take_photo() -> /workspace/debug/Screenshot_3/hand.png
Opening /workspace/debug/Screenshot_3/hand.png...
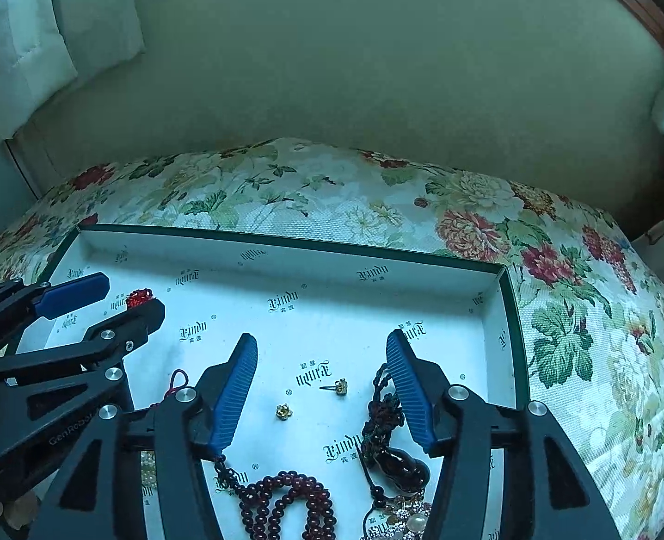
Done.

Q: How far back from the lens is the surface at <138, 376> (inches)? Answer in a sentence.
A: The camera is 5.3 inches from the surface at <138, 376>.
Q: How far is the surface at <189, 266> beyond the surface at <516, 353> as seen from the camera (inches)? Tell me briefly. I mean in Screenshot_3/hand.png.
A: About 2.6 inches.
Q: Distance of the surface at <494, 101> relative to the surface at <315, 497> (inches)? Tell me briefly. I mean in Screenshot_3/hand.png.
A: Around 16.7 inches.
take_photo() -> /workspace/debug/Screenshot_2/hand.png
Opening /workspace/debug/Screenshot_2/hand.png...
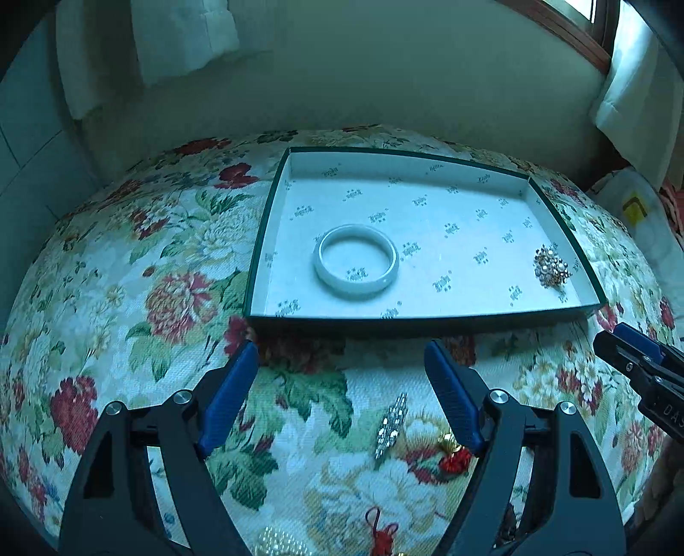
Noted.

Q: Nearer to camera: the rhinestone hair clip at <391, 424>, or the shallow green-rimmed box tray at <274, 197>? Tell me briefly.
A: The rhinestone hair clip, I think.
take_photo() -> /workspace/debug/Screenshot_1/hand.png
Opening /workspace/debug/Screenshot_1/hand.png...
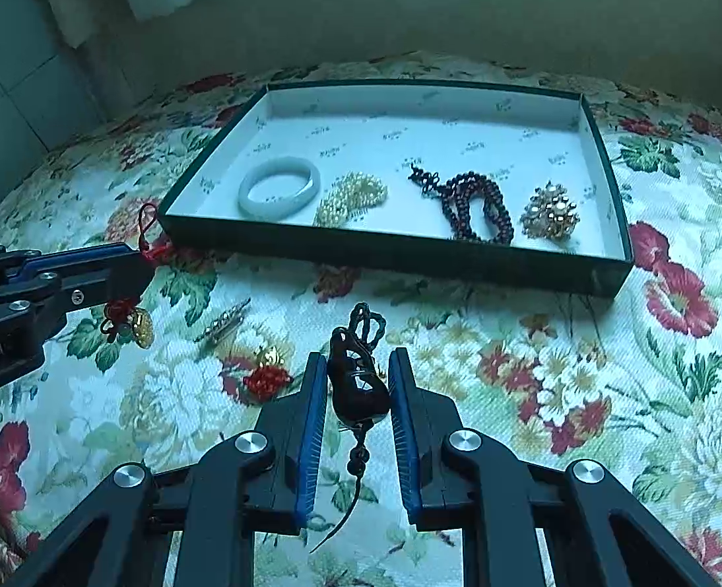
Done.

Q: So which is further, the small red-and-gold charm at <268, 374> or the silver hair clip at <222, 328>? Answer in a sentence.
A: It would be the silver hair clip.
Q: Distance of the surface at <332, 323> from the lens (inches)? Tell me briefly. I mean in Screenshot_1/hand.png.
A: Around 9.4 inches.
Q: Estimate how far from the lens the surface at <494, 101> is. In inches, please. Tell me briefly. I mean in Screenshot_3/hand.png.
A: 10.8 inches.
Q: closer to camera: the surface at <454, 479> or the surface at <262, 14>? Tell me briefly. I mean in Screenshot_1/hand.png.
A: Going with the surface at <454, 479>.
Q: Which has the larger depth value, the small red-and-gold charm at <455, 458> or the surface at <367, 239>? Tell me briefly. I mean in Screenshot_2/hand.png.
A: Probably the surface at <367, 239>.
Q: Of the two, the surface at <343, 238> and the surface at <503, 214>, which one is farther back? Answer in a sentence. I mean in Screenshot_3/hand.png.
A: The more distant is the surface at <503, 214>.
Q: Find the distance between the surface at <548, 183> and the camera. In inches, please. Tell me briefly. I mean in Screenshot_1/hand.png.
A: 11.2 inches, roughly.
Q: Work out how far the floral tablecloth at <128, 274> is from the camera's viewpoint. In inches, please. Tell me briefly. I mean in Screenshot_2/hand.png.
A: 7.8 inches from the camera.
